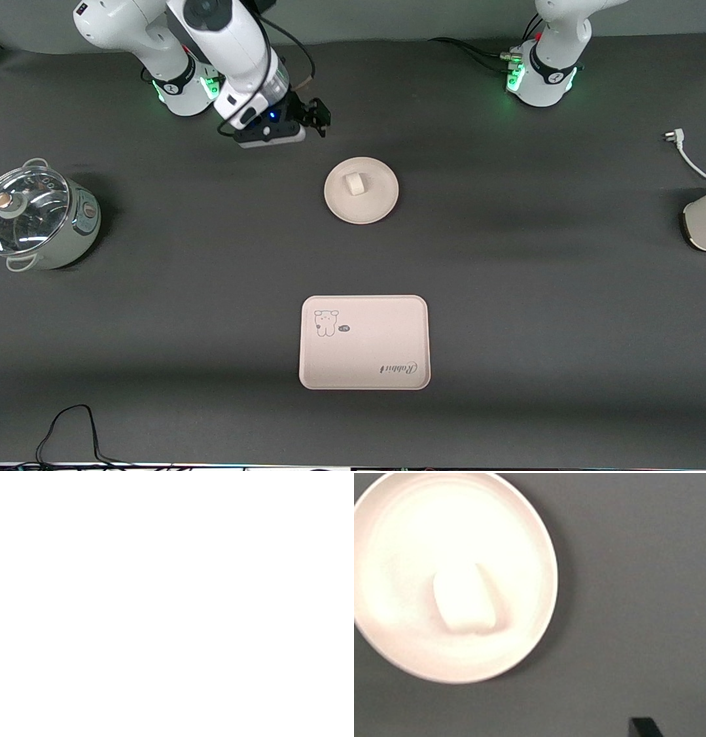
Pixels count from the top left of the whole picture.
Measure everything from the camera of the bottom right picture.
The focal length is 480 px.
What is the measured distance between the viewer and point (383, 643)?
17.24 inches

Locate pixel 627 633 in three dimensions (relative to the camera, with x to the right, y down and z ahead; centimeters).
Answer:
(8.4, 2.4, 42.4)

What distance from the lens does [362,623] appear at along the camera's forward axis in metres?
0.43

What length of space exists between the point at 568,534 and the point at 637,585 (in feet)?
0.24

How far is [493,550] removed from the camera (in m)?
0.41

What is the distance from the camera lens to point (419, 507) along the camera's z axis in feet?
1.33

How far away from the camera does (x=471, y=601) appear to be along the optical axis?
0.42m

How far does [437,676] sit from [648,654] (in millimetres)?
188

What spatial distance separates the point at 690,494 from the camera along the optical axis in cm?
38.3

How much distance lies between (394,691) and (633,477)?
303 mm

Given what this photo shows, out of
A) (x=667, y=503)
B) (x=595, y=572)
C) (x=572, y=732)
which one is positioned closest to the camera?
(x=667, y=503)

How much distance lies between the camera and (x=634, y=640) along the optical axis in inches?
16.74

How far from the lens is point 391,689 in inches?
18.77

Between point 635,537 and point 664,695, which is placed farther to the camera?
point 664,695

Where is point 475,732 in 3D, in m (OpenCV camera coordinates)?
(-0.053, 0.123, 0.475)

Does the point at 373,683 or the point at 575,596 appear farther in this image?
the point at 373,683

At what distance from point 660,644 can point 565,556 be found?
0.11 meters

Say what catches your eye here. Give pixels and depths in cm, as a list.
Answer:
- plate (395, 526): 41.3 cm
- bun (466, 600): 42.0 cm
